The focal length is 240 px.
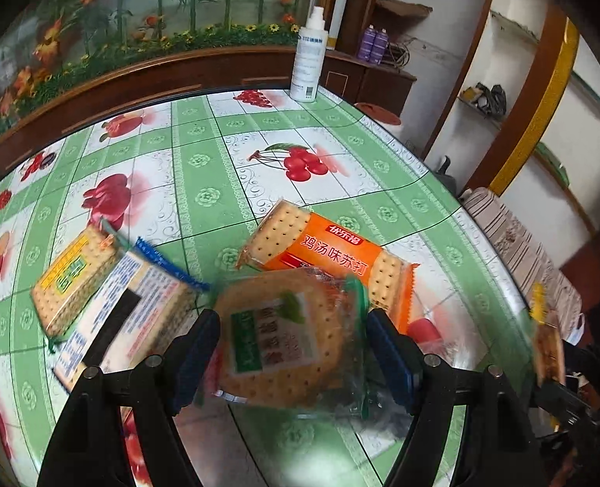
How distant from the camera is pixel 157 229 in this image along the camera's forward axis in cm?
16.7

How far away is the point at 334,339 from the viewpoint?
0.348 ft

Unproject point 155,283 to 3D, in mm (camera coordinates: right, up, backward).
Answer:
(-84, -23, -121)

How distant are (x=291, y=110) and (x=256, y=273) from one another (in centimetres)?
28.9

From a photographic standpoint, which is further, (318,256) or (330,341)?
(318,256)

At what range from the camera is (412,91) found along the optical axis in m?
1.119

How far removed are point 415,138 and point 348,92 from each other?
1.745 feet

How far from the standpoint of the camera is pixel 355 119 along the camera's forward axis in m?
0.323

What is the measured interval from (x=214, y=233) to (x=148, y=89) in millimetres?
964

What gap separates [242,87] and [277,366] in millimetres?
437

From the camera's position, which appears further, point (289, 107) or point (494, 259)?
point (289, 107)

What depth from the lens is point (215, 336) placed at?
0.099 meters

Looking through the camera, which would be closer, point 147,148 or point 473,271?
point 473,271

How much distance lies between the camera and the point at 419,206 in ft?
0.778

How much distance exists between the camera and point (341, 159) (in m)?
0.262

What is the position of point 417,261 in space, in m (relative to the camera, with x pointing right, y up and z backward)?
(0.103, -0.015, -0.193)

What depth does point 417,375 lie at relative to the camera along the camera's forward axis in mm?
63

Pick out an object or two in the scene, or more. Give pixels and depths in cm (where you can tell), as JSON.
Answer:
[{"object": "green-trimmed cracker pack", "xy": [288, 334], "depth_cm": 10.9}, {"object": "white spray bottle", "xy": [306, 62], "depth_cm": 29.5}, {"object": "blue-trimmed pack", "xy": [140, 306], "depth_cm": 11.1}, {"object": "orange cracker pack", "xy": [327, 253], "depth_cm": 15.7}, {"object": "green-yellow pack", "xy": [70, 277]}]
